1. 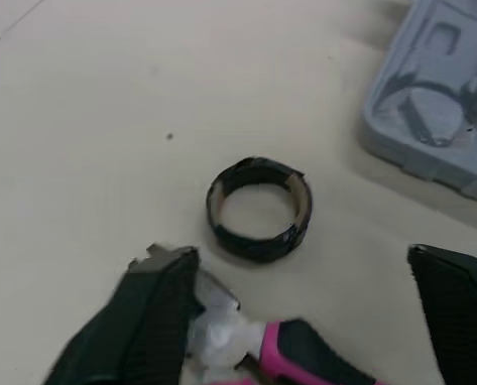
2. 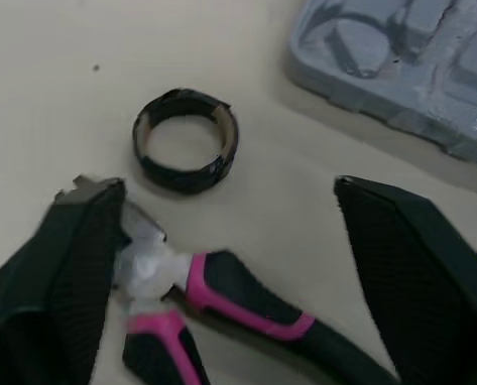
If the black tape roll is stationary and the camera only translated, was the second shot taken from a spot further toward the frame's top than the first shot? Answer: No
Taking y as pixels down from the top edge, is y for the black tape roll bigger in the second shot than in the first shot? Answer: No
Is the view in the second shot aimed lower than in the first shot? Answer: Yes
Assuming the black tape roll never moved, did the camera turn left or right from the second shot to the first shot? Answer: Left
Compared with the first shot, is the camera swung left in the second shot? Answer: No
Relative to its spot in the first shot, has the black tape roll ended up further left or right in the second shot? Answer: Left
